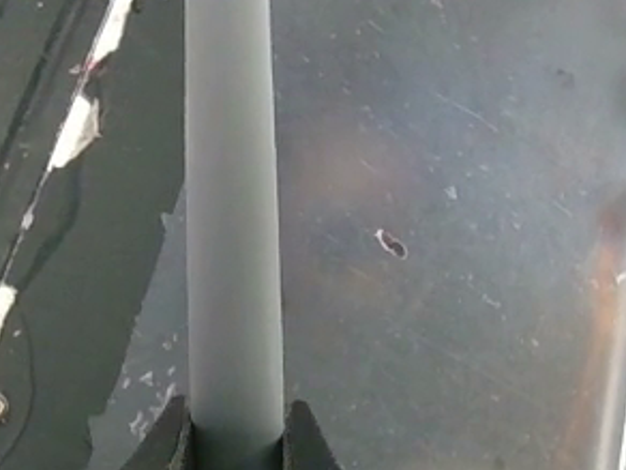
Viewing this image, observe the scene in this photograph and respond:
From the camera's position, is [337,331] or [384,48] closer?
[337,331]

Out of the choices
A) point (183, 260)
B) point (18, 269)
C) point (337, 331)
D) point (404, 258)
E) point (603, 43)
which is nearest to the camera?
point (18, 269)

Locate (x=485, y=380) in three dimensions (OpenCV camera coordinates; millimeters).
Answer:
(107, 91, 520)

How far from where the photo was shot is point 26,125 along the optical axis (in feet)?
1.205

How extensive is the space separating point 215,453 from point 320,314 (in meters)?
0.321

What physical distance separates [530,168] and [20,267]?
365 millimetres

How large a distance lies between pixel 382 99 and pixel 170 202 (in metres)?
0.164

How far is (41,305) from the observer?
1.160 ft

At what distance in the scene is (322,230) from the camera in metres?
0.460

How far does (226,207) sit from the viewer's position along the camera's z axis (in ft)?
0.411

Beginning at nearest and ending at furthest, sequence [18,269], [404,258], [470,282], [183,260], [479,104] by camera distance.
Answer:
[18,269] < [183,260] < [404,258] < [470,282] < [479,104]

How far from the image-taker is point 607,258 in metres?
0.626

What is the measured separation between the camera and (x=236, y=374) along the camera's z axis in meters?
0.125

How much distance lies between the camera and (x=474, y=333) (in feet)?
1.713

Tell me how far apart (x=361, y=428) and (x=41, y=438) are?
17.8 cm

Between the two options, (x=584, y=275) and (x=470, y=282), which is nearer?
(x=470, y=282)

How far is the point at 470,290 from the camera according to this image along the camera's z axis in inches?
20.72

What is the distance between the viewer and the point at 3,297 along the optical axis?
344 millimetres

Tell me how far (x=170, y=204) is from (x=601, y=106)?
0.391m

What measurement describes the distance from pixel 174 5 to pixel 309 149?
10.2 centimetres

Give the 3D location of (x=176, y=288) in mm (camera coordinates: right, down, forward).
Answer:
(-65, 26, 396)

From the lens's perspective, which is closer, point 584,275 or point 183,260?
point 183,260

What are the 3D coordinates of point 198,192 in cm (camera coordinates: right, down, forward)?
(-1.7, -0.6, 12.8)
